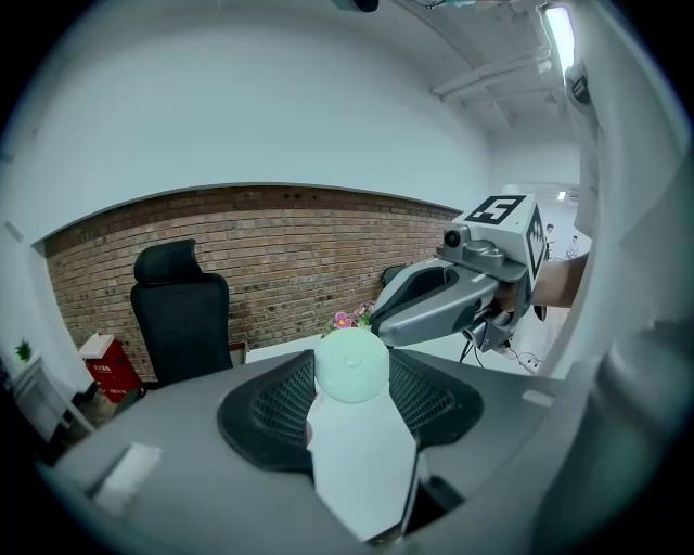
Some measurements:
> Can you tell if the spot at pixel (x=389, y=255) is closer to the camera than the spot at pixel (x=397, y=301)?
Nope
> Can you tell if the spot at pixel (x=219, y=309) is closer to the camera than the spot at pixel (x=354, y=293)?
Yep
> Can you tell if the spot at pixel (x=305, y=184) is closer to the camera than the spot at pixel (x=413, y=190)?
Yep
